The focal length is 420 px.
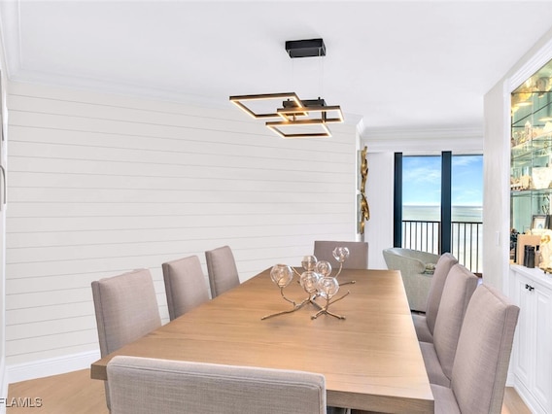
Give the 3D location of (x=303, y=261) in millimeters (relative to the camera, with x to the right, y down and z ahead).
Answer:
(185, 365, 2805)

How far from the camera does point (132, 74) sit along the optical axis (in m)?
3.61

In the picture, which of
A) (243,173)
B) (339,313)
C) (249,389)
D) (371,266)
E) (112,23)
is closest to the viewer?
(249,389)

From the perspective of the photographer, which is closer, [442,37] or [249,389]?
[249,389]

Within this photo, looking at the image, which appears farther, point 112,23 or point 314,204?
point 314,204

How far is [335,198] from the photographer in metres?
5.18

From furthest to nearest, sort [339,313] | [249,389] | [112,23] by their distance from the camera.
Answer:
[112,23]
[339,313]
[249,389]

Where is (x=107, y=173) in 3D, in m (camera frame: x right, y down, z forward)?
(-1.56, -0.31, 3.96)

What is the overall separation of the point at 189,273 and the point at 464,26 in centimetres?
224

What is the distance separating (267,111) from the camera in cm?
473

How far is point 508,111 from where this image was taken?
3344 mm

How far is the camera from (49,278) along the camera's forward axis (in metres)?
3.67

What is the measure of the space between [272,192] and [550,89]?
9.36 feet

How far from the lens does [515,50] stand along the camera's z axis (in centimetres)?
290

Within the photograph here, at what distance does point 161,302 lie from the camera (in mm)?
4231

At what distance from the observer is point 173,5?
2338mm

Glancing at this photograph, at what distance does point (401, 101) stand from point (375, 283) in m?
2.45

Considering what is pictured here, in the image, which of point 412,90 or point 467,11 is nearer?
point 467,11

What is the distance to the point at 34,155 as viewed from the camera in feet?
11.9

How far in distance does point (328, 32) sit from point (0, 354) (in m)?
3.19

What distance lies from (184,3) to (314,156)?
2.99 meters

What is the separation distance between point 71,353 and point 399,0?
373 centimetres

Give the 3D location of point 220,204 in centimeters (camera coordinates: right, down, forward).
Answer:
(-60, -3, 456)
